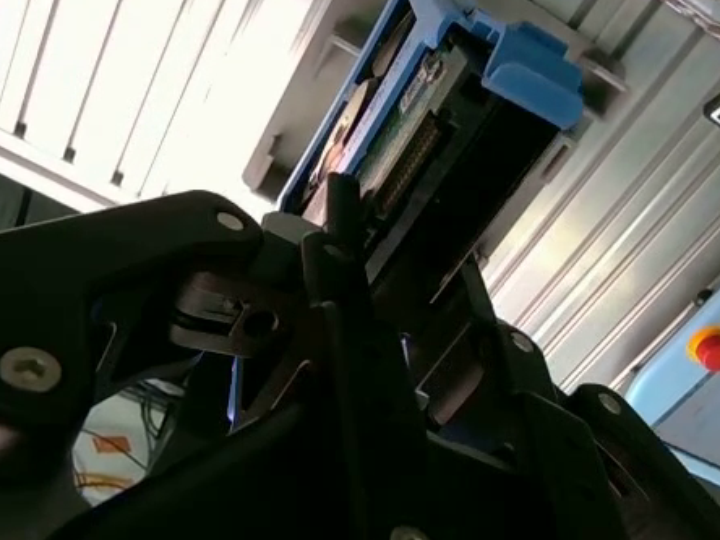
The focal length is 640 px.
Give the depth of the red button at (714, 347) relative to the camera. 51.3 cm
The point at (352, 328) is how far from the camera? 9.5 cm
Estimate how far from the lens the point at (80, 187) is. 51.3 cm
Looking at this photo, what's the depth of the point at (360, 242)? 12.8 cm
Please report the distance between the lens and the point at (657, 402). 55.7 cm
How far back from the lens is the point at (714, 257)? 53.6 cm
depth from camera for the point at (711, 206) 51.5 cm
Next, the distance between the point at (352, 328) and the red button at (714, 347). 50.8 cm
